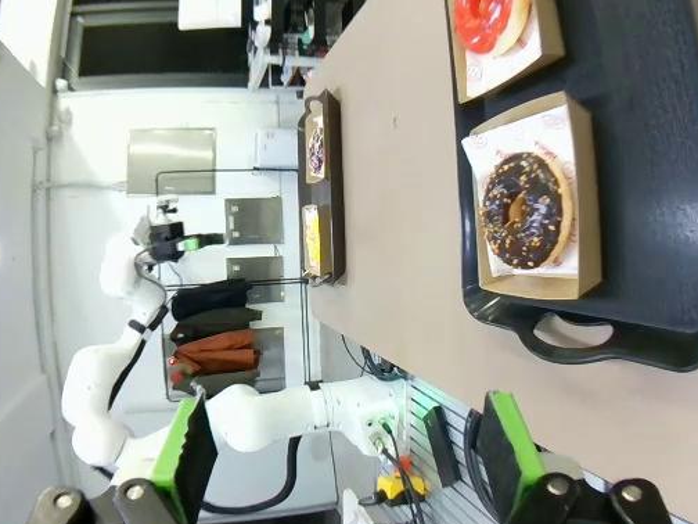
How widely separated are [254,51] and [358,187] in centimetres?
280.2

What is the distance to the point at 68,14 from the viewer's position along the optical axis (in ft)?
11.961

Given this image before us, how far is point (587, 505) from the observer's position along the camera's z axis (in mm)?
99

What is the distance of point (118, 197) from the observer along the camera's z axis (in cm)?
396.9

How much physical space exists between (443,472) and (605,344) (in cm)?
65.4

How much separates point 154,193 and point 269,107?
127.1cm

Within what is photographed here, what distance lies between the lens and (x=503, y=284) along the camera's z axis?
42.3 centimetres

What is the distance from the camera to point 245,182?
431.1 centimetres

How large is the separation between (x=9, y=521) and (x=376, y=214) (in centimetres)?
313.8

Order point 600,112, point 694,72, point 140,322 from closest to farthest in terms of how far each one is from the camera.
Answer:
1. point 694,72
2. point 600,112
3. point 140,322

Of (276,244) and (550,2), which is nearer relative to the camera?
(550,2)

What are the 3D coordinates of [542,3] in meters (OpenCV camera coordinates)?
(0.154, -0.205, 0.343)

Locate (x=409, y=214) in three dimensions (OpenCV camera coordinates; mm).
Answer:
(81, -64, 674)

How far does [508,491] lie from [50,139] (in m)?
4.624

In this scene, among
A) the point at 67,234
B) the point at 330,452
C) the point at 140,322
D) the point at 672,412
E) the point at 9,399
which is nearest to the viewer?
the point at 672,412

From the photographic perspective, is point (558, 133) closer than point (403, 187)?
Yes

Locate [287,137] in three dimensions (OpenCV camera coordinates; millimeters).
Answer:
(-547, -1108, 4385)

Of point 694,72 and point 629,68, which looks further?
point 629,68

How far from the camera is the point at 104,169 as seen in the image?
3.922 meters

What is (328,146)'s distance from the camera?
0.936m

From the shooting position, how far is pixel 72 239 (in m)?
3.853

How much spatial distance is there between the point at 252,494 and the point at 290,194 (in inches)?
111.18

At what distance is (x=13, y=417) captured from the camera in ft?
8.999
